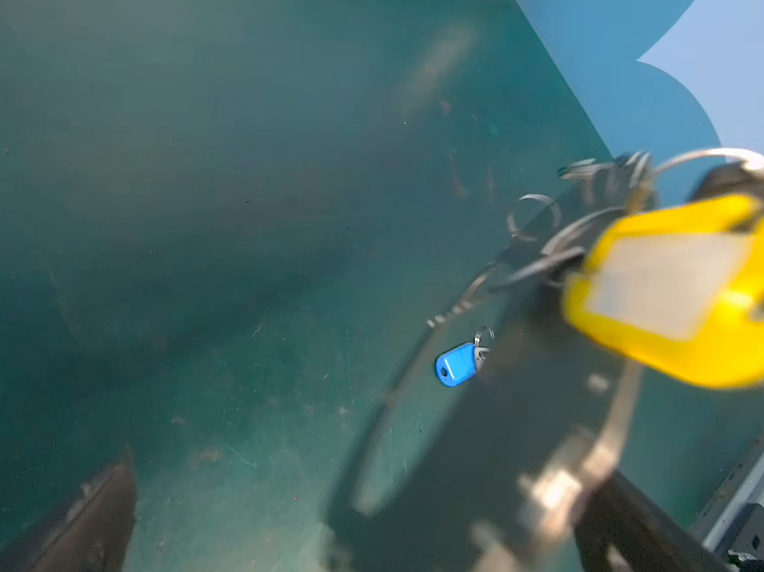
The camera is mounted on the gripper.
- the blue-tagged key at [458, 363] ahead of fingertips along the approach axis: 19.1 cm
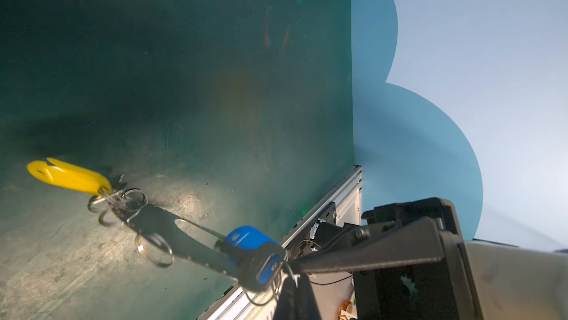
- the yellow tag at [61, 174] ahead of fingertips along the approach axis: 8.9 cm
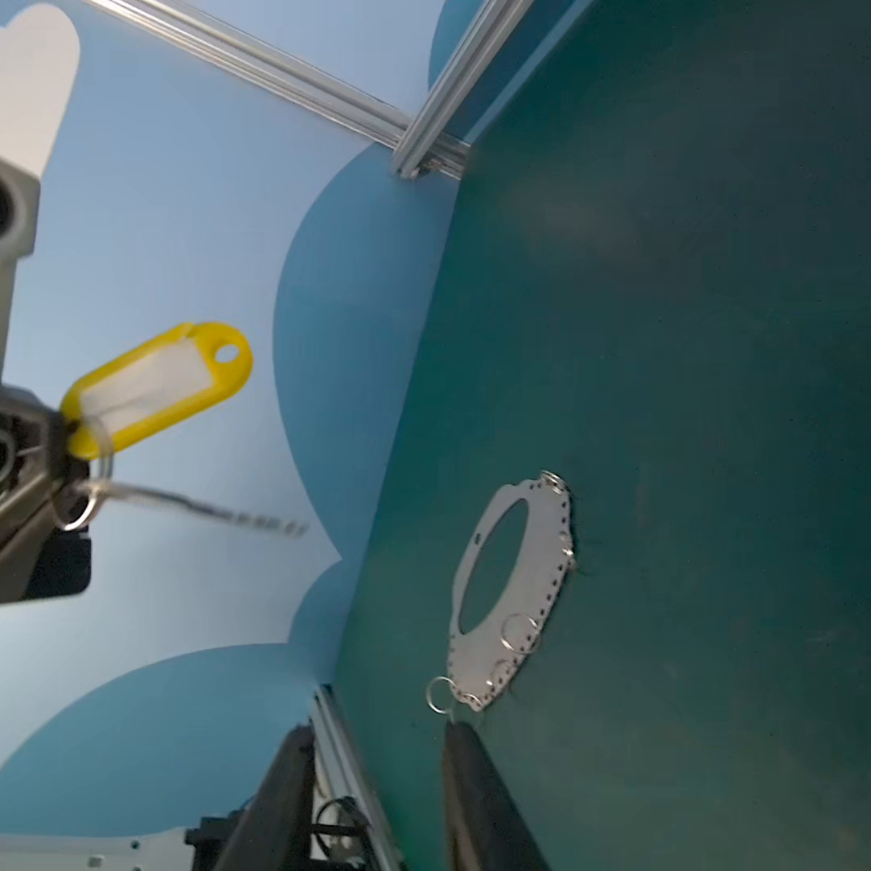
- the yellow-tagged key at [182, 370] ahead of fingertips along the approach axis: 4.7 cm
